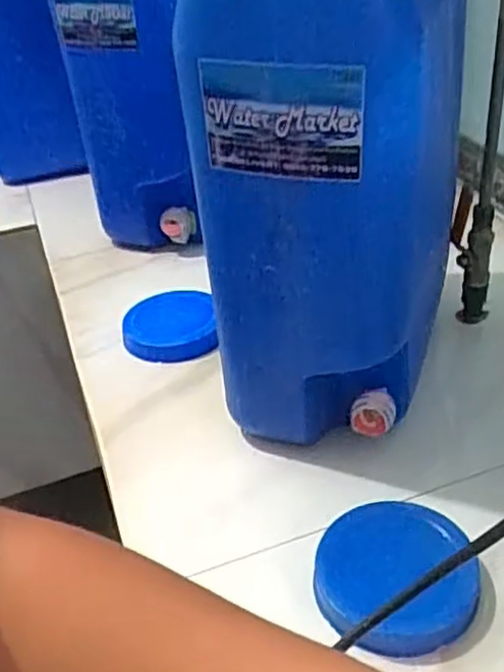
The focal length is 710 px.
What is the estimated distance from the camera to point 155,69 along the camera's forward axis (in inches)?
33.23

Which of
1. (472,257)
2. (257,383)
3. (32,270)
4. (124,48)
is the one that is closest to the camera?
(257,383)

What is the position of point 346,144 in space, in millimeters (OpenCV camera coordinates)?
(61, -122, 458)

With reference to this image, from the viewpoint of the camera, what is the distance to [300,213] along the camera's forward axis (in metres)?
0.500

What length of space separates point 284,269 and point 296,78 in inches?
5.76

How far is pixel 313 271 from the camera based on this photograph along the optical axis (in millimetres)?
534

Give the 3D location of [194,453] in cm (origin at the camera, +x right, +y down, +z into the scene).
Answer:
(-5.4, 11.2, 66.4)

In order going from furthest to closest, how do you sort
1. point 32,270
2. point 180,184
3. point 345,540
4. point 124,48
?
point 32,270 → point 180,184 → point 124,48 → point 345,540

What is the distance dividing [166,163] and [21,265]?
0.978 feet

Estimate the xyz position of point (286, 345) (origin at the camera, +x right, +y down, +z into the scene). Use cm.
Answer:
(2.9, 0.9, 59.0)

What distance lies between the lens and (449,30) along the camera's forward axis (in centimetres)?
53.9

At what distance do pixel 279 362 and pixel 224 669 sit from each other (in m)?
0.354

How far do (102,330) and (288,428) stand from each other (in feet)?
1.016

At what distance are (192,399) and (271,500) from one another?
142mm

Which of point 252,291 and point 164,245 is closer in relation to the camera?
point 252,291

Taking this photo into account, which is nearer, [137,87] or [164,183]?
[137,87]

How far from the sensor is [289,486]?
612mm

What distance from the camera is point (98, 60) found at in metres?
0.880

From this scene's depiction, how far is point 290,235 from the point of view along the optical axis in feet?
1.697

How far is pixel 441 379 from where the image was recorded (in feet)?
2.590

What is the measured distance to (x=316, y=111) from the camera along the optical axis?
44.7 cm

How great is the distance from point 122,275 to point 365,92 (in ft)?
1.790

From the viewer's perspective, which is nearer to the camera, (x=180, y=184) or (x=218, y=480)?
(x=218, y=480)
